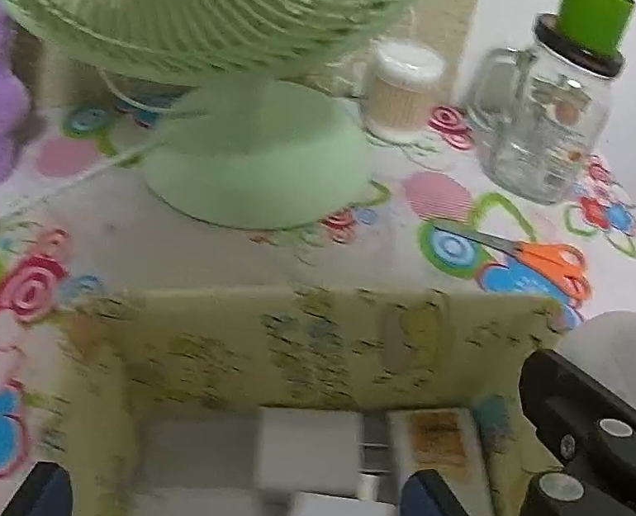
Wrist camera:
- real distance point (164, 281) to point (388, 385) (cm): 15.4
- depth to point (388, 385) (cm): 21.9
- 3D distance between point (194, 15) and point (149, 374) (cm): 15.3
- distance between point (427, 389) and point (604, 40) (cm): 27.4
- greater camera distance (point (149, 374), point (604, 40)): point (604, 40)
